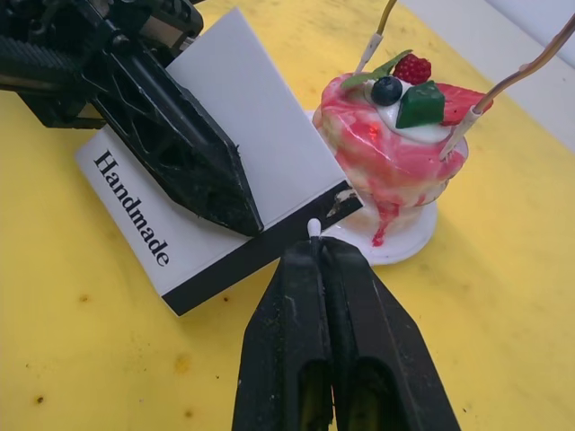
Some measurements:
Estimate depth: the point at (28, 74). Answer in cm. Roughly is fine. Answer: Roughly 10cm.
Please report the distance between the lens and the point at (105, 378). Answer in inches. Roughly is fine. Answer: It's roughly 5in from the lens.
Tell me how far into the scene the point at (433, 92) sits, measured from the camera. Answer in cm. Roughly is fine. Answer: Estimated at 16cm.
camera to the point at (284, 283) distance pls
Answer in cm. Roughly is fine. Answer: Close to 7cm.
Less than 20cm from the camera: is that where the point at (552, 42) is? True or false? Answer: true
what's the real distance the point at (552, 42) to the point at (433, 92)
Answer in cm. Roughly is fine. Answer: The distance is about 5cm.
